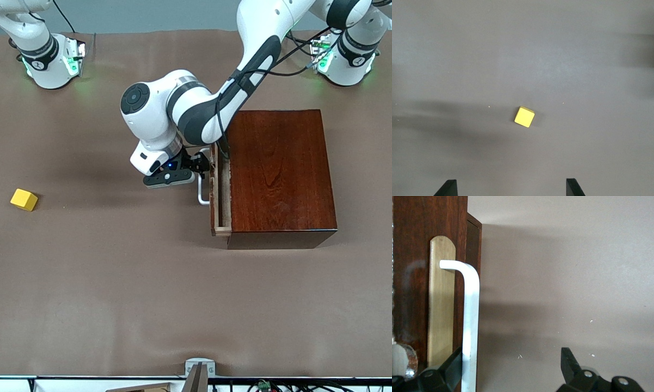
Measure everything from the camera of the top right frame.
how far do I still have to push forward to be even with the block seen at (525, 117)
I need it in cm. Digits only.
40.9

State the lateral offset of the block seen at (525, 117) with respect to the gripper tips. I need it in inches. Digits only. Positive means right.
0.7

